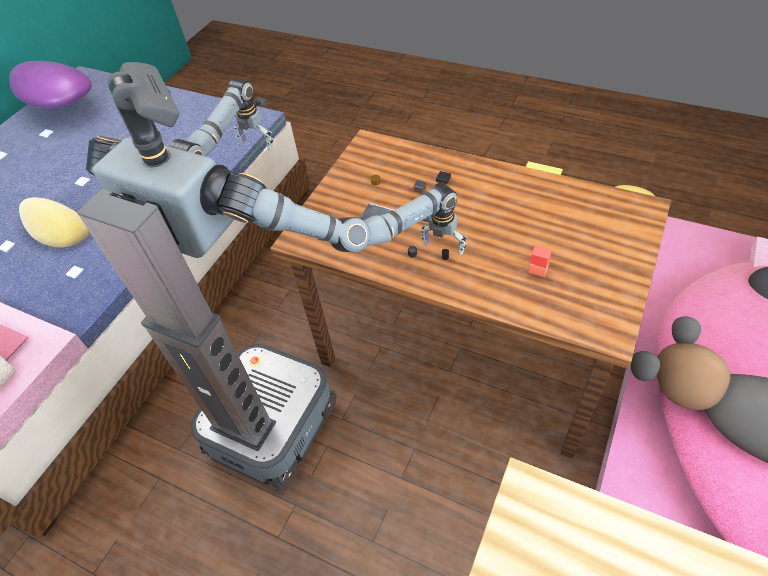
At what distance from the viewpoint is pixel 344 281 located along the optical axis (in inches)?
116.24

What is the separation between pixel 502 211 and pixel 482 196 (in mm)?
101

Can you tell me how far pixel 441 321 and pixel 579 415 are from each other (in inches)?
34.26

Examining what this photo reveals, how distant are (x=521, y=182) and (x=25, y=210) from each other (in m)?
2.02

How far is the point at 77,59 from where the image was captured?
3548 millimetres

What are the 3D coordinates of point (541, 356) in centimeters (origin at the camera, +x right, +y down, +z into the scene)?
(69.4, 30.2, 259.8)

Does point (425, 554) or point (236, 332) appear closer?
point (425, 554)

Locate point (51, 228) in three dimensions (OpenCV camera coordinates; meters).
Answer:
(-1.361, -0.243, 2.413)

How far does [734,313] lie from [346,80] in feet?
9.38

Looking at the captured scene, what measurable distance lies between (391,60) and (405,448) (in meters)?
2.89

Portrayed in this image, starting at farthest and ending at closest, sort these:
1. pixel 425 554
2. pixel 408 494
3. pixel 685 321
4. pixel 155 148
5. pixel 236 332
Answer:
pixel 236 332 → pixel 408 494 → pixel 425 554 → pixel 685 321 → pixel 155 148

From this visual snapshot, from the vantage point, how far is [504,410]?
2.45 metres

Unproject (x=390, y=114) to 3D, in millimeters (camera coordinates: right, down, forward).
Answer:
(42, -1114, 3788)

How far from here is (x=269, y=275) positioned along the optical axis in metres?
3.02

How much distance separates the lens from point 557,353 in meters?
2.60

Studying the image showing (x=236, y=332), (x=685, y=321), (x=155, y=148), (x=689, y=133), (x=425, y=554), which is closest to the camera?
(x=155, y=148)

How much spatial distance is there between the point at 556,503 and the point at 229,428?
4.602 feet

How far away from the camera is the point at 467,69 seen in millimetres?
4038

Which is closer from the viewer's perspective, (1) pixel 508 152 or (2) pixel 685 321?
(2) pixel 685 321

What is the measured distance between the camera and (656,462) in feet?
6.92

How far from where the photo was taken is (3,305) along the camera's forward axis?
2.26 metres

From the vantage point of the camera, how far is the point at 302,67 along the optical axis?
4217 millimetres
